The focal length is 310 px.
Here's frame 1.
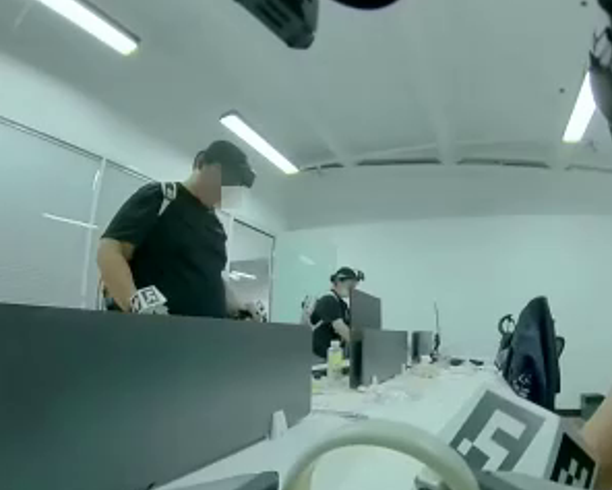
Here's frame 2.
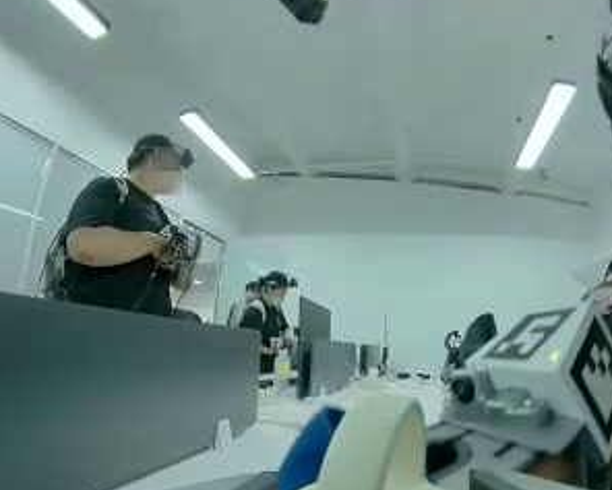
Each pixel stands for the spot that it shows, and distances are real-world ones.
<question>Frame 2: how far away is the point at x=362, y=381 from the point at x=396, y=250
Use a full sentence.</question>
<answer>Measured in 3D, the distance from the point at x=396, y=250 to the point at x=362, y=381 is 2.64 m.</answer>
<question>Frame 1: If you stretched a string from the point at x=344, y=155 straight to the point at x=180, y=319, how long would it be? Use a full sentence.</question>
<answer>The straight-line distance between the point at x=344, y=155 and the point at x=180, y=319 is 4.24 m.</answer>
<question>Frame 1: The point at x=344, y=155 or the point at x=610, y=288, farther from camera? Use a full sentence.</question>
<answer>Between the point at x=344, y=155 and the point at x=610, y=288, the greater distance from the camera belongs to the point at x=344, y=155.</answer>
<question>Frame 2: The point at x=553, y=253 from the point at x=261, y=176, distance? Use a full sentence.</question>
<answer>Taking depth into account, the point at x=553, y=253 and the point at x=261, y=176 are 4.37 m apart.</answer>
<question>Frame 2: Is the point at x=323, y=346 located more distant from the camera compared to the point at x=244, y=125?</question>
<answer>nope</answer>
